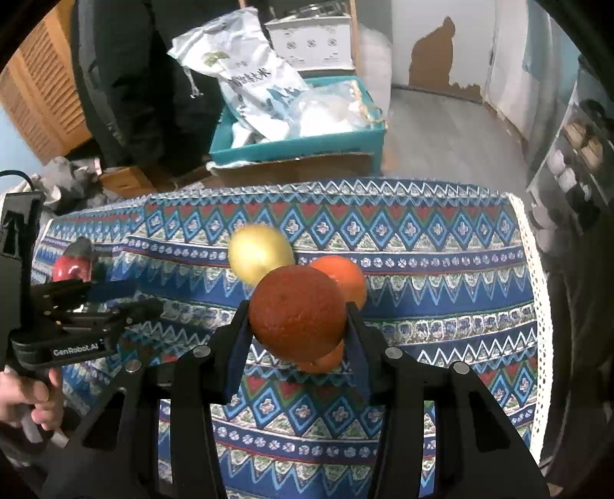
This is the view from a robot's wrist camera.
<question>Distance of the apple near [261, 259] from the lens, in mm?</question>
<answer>218</answer>
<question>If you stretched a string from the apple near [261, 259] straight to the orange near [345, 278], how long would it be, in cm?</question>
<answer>7.9</answer>
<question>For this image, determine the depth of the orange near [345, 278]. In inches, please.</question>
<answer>8.1</answer>
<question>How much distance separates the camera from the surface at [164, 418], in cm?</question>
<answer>18.8</answer>
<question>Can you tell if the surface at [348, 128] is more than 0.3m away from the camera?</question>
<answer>yep</answer>
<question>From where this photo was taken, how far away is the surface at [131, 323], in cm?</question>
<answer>13.8</answer>
